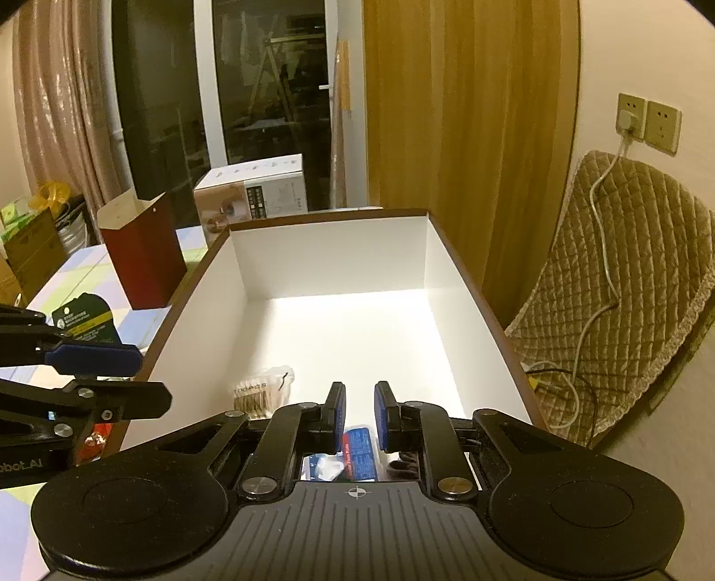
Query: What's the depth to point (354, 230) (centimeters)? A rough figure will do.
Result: Approx. 38 centimeters.
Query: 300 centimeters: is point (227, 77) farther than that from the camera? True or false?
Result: False.
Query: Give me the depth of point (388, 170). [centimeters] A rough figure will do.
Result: Approx. 64 centimeters.
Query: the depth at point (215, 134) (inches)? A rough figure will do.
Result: Approx. 54 inches.
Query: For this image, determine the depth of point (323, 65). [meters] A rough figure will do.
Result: Approx. 1.37 meters.
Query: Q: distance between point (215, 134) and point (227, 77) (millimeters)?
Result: Approx. 324 millimeters.
